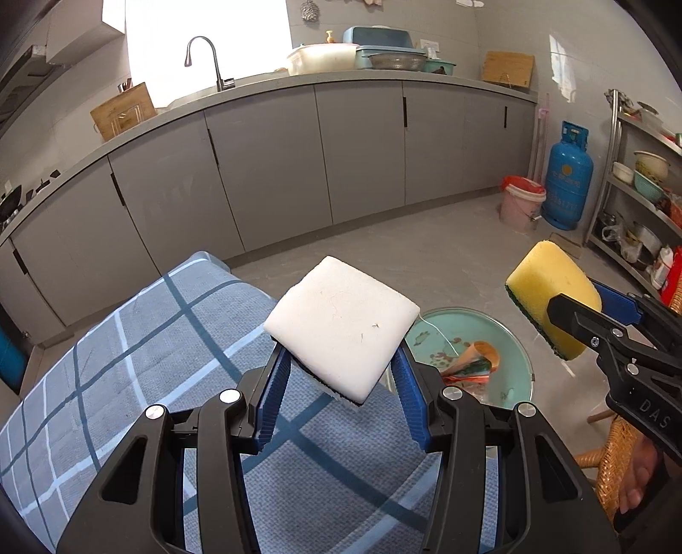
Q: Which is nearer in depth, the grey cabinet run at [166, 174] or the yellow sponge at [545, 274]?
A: The yellow sponge.
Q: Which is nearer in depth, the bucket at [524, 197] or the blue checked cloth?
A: The blue checked cloth.
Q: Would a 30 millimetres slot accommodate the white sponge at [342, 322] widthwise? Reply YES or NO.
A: NO.
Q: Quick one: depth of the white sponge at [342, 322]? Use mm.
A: 113 millimetres.
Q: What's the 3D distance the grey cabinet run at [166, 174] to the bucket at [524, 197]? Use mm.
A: 1597 millimetres.
